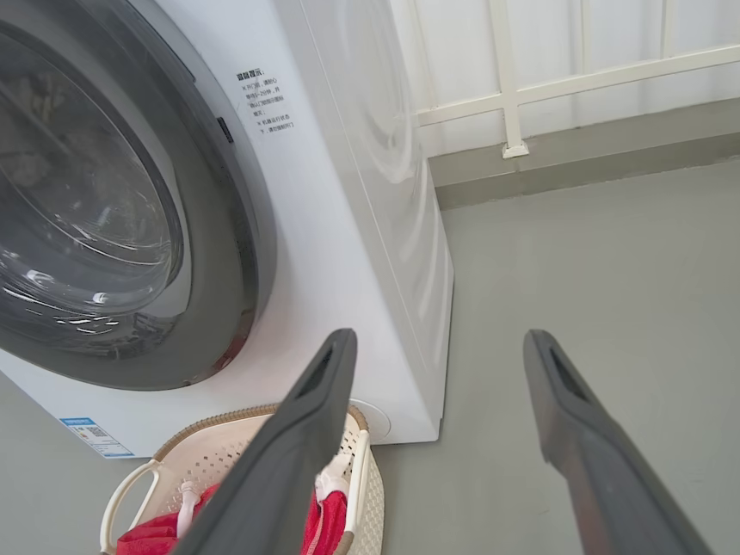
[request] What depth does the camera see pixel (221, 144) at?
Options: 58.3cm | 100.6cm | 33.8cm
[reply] 33.8cm
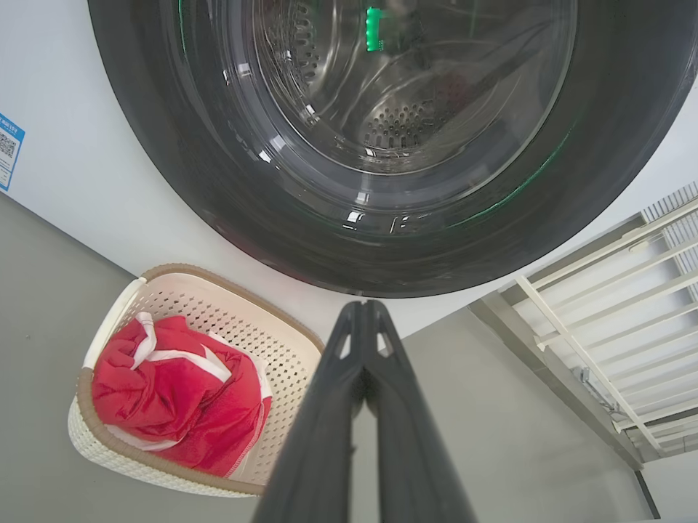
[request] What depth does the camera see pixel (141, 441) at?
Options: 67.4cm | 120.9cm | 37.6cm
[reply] 37.6cm
